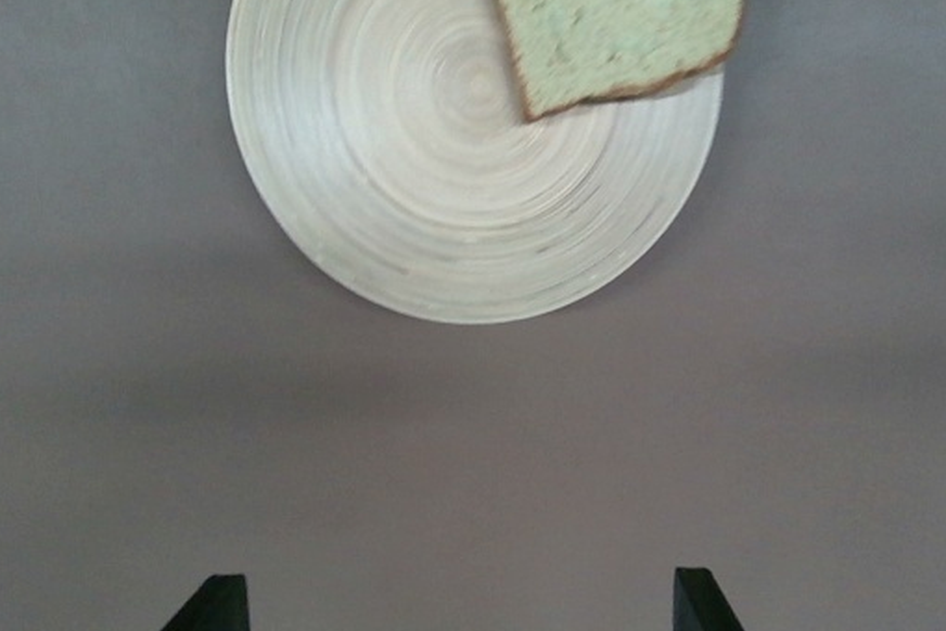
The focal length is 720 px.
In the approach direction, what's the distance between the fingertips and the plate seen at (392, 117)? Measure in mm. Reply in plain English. In the gripper's forward direction, the gap from the tips to the plate seen at (392, 117) measures 324 mm.
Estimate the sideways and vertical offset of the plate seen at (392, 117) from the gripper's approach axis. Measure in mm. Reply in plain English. To center the plate seen at (392, 117) on the tool axis, the gripper moves 68 mm left and 163 mm up.
